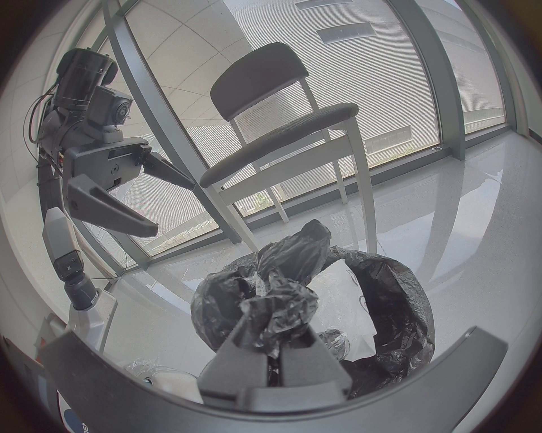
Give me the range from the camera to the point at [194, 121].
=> 665 millimetres.
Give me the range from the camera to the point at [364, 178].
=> 269 millimetres.
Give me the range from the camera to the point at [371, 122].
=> 576 millimetres.
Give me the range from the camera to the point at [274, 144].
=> 241 millimetres.
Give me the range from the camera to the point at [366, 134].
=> 615 millimetres.
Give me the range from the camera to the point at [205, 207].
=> 758 millimetres.
